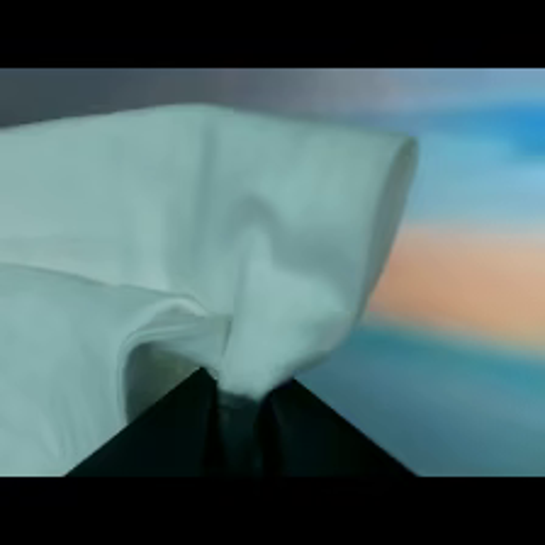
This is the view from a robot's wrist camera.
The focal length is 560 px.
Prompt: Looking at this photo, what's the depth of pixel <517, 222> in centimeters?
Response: Roughly 14.1 cm.

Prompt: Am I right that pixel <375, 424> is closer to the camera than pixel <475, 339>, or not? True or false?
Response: false

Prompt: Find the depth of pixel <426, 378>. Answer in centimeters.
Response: Close to 16.6 cm.

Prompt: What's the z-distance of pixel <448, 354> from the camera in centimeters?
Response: I'd estimate 16.1 cm.

